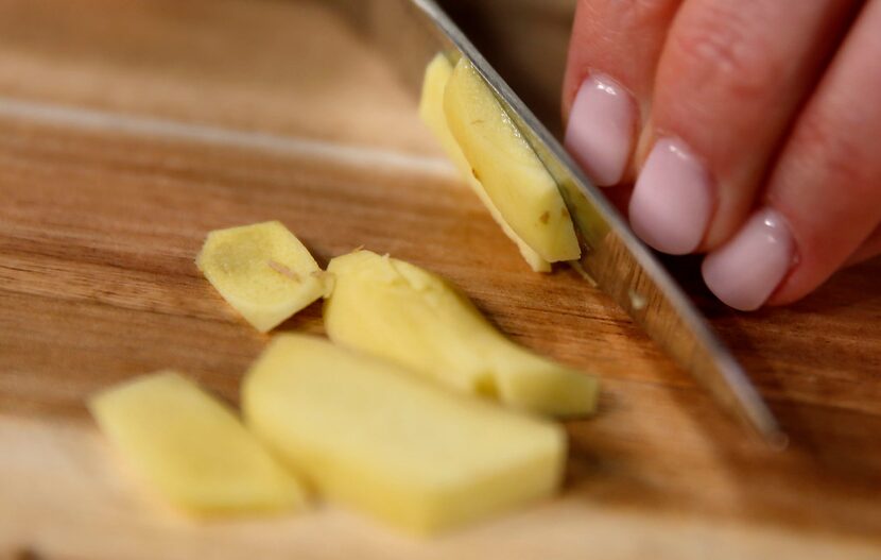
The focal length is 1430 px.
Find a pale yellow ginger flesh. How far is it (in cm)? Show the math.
Location: (395, 437)
Opposite edges: (242, 389), (554, 488)
Size in the image = √((554 − 242)² + (488 − 389)²) = 327 px
Real size ≈ 3.3 cm
Distance = focal length × real size ÷ size in the image = 1430 × 3.3 ÷ 327 = 14.4 cm
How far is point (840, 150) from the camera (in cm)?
15.5
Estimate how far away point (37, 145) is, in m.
0.20
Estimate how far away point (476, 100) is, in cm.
17.8
